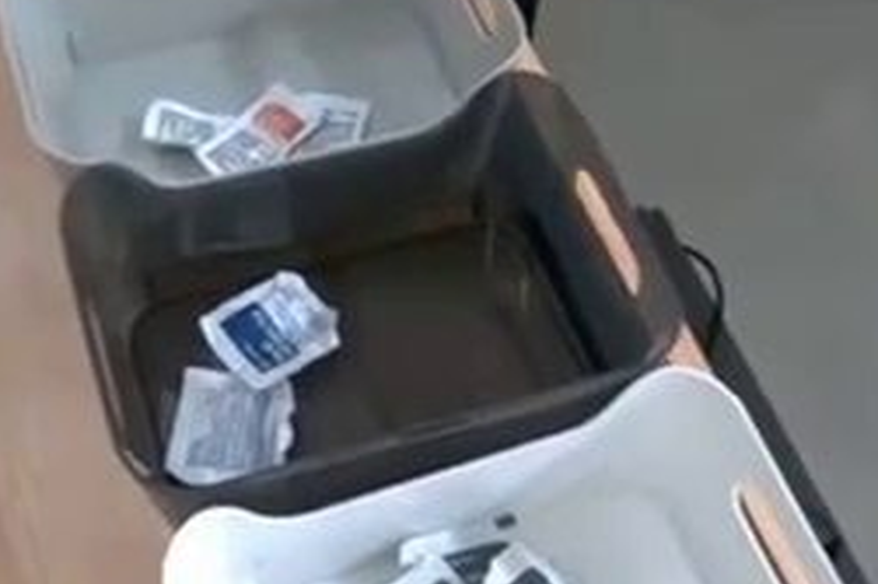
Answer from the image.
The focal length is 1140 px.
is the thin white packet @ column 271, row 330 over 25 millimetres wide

yes

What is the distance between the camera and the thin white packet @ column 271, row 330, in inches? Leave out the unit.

18.1

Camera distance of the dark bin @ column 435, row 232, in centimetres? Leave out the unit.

49.2

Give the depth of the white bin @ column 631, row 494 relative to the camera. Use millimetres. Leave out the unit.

434

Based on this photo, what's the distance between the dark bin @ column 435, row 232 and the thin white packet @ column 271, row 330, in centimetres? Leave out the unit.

8.8

